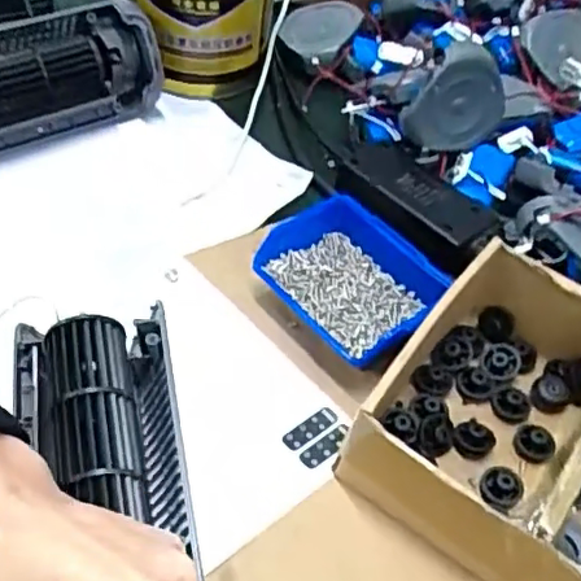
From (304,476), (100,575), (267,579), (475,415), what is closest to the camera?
(100,575)

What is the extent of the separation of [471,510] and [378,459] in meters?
0.055

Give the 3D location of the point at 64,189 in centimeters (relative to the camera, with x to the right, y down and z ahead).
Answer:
(-18.2, -8.0, 58.2)

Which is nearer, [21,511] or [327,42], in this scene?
[21,511]

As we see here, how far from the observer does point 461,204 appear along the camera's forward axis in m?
0.545

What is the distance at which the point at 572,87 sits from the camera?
615 mm

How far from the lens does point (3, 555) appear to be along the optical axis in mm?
241

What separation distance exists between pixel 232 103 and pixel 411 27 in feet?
0.555

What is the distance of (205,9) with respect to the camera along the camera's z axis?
0.563m

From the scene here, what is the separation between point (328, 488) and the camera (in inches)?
16.06

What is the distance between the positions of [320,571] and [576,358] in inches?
8.58

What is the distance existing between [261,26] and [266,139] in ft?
0.290

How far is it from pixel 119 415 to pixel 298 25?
44.8 centimetres

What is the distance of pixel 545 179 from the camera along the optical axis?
549 millimetres

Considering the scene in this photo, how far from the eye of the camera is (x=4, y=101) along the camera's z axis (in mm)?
537

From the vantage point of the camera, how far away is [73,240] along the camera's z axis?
600 mm

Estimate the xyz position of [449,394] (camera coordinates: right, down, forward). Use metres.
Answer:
(0.097, 0.066, 0.456)

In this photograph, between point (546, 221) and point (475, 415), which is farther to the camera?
point (546, 221)

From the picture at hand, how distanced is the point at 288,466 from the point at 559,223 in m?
0.267

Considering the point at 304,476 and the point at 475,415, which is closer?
the point at 304,476

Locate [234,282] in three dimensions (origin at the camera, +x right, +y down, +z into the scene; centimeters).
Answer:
(-3.9, -0.5, 49.7)

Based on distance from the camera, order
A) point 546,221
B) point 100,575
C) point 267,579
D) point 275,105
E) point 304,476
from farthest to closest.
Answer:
point 275,105, point 546,221, point 304,476, point 267,579, point 100,575

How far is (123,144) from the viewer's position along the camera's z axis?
583mm
